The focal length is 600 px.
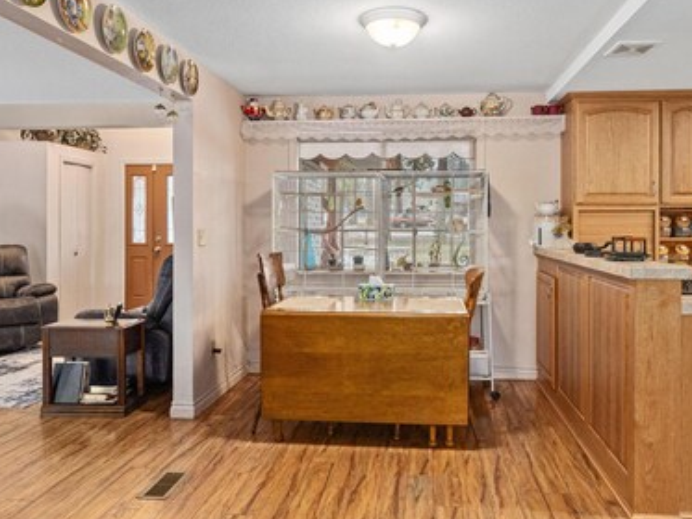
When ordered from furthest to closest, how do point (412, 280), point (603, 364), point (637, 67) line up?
point (412, 280), point (637, 67), point (603, 364)

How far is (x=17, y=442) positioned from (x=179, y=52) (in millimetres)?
2351

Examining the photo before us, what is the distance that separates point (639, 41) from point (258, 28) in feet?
6.45

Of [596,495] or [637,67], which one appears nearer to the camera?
[596,495]

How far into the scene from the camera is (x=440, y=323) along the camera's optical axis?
3090mm

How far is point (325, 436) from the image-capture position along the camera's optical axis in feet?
11.0

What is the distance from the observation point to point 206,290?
13.3ft

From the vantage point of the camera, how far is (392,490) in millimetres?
2636

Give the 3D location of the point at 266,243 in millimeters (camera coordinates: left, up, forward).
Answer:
(616, 126, 4783)

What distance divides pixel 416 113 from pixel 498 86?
634 mm

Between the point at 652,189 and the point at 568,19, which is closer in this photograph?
the point at 568,19

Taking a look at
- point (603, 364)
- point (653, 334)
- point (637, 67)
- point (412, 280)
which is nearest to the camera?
point (653, 334)

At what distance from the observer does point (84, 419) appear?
3781 millimetres

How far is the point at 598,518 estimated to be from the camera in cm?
233

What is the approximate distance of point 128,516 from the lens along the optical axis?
247 cm

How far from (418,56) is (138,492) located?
9.12 feet

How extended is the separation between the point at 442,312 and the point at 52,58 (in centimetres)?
284

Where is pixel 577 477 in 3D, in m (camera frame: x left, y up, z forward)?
(-1.08, -1.01, 2.72)

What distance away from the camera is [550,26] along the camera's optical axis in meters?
3.06

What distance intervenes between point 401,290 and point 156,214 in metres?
4.28

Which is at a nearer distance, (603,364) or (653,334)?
(653,334)

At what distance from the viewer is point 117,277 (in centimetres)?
776

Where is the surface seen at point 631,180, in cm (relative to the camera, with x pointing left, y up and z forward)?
(-199, 55, 403)
